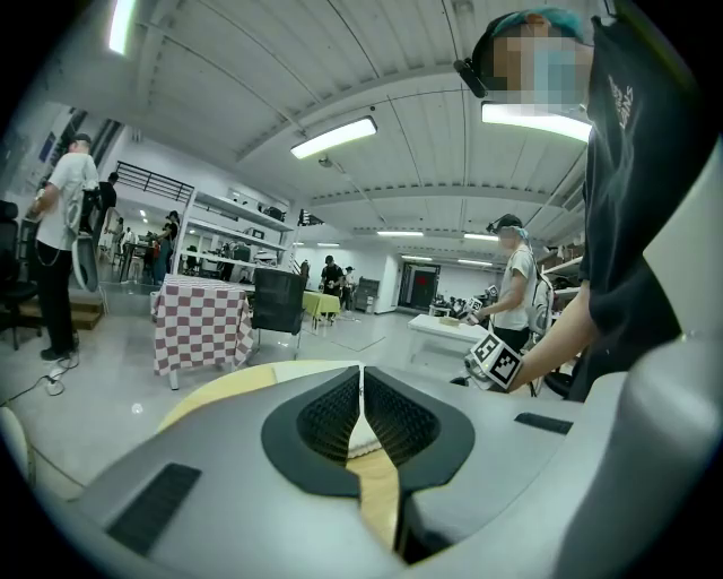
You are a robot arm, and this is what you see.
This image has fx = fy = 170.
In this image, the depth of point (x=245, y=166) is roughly 8 feet.
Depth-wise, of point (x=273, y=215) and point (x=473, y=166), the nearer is point (x=473, y=166).
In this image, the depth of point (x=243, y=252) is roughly 8 feet.
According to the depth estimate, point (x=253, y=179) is 9 feet from the camera.
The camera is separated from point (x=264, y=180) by 9 feet.
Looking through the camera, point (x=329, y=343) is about 9 feet away.
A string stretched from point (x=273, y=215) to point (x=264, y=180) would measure 3 feet.
